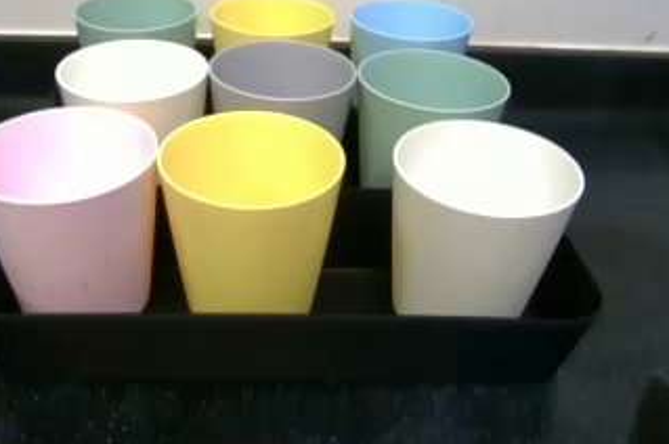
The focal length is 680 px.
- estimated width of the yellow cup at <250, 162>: 0.06 metres
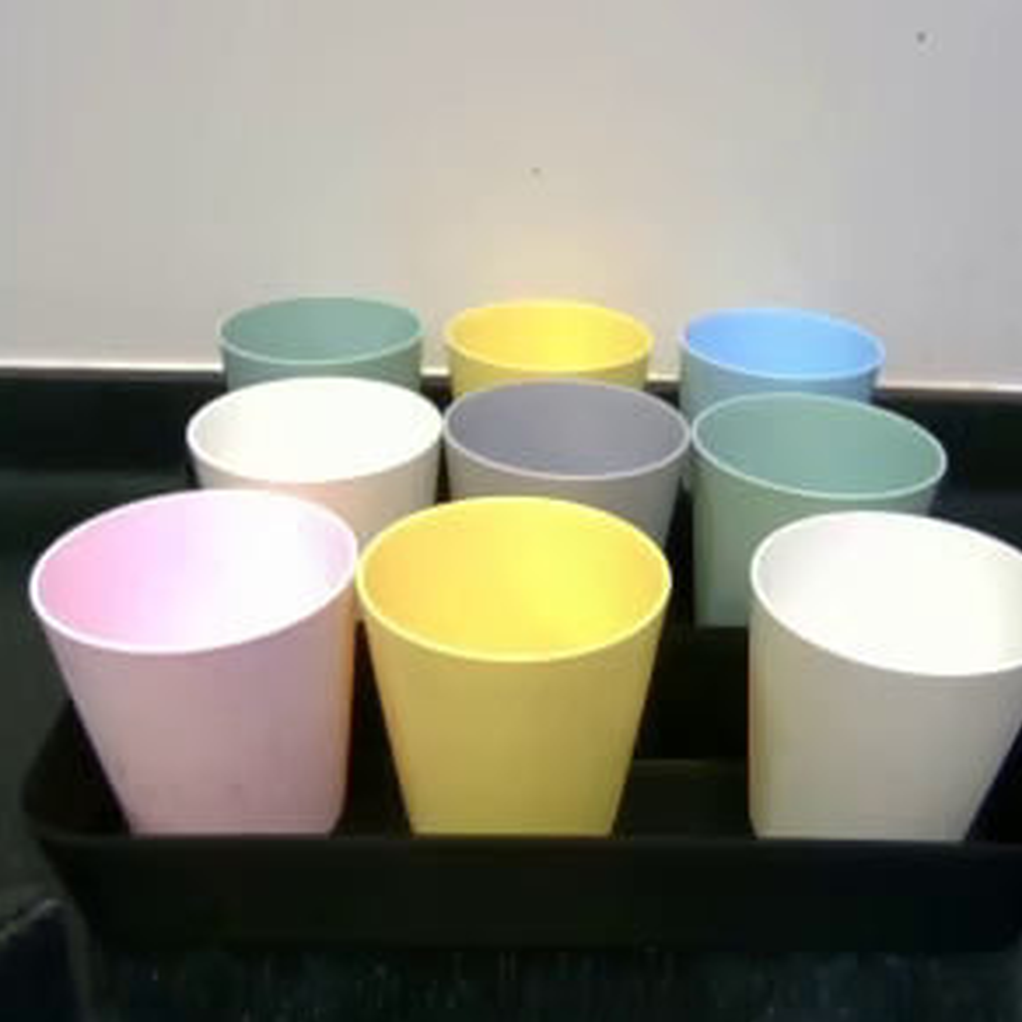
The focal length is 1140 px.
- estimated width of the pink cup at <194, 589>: 0.06 metres
